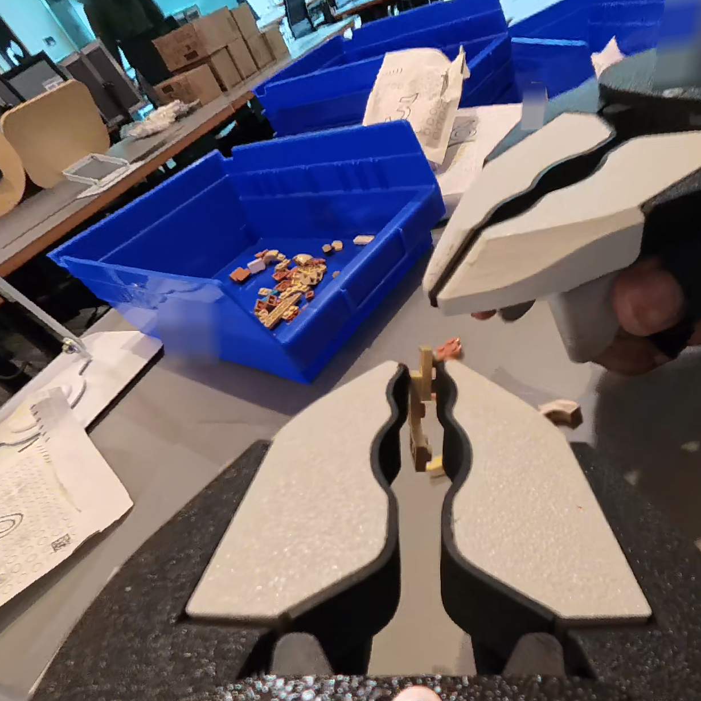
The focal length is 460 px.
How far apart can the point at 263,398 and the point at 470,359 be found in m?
0.161

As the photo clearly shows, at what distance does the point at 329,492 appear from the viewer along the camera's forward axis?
0.081 metres

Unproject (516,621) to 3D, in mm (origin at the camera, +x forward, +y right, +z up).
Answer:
(58, 24, -39)

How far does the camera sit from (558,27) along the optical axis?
821 mm

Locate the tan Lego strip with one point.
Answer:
[419, 419]

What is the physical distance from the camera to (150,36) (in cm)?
277.0

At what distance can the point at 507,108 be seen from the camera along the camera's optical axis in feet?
1.547

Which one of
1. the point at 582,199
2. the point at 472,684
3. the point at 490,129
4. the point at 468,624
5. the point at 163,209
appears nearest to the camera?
the point at 472,684

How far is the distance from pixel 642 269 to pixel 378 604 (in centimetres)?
11.9

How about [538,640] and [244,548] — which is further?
[244,548]

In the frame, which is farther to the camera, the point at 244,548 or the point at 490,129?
the point at 490,129

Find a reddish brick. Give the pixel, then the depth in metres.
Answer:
(449, 347), 0.308 metres

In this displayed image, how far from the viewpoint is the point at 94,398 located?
18.50 inches

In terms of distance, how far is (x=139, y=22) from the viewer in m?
2.997

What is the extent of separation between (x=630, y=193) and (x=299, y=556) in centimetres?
11.8

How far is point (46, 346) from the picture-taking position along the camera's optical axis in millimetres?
1884

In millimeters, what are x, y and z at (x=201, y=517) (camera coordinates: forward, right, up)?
(79, -24, -29)

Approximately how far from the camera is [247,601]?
0.208 ft

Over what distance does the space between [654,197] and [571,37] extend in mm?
939
